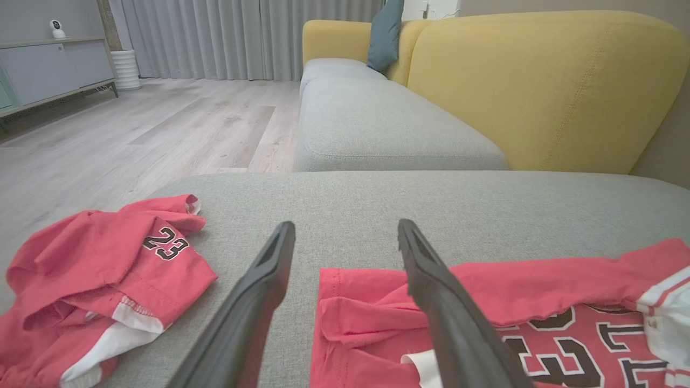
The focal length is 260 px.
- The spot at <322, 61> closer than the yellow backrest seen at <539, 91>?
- No.
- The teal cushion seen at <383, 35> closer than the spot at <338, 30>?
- Yes.
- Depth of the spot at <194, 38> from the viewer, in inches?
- Approx. 121.9 in.
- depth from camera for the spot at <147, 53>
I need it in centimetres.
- Approx. 311.9 cm.
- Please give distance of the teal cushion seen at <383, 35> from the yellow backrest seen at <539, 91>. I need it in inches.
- Approx. 54.1 in.
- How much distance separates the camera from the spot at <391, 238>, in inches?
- Approx. 11.9 in.
